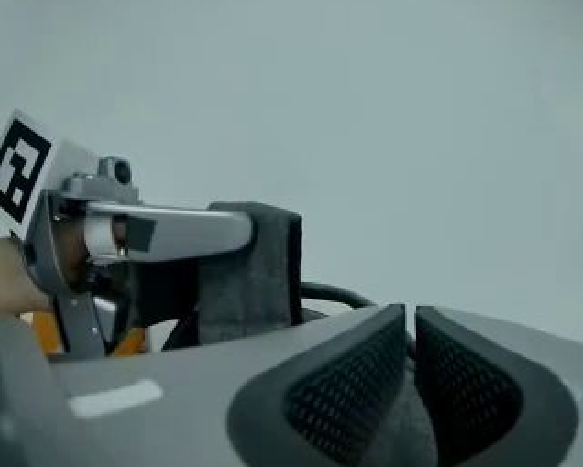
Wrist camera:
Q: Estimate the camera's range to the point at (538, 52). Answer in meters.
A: Maybe 0.564 m.
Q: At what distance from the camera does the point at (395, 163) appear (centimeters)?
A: Somewhere near 69.2 cm.
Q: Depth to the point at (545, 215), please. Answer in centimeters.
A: 59.8 cm or so.
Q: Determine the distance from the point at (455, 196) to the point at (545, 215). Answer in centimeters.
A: About 31.9 cm, straight-line.
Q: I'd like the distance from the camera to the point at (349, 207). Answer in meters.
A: Around 0.721 m.
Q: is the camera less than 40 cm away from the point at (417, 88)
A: No
